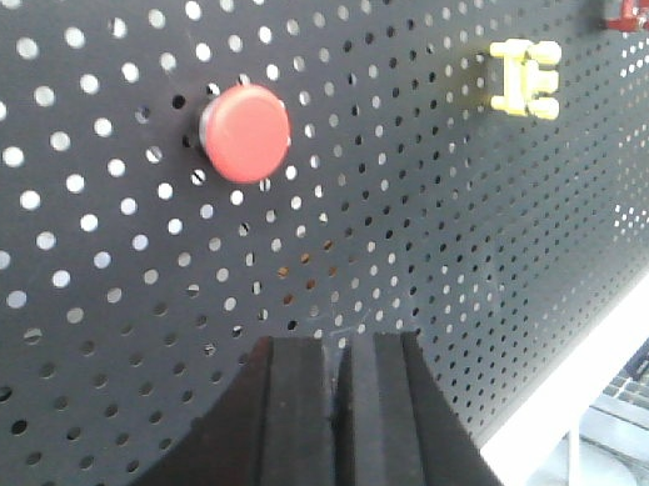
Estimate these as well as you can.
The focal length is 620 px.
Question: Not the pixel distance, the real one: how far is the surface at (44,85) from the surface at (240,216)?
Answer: 9.9 cm

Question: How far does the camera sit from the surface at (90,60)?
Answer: 21.8 cm

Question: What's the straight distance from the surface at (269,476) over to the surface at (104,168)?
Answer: 18.3 cm

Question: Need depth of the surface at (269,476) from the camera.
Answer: 7.4 cm

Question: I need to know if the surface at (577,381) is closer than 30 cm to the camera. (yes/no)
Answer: no

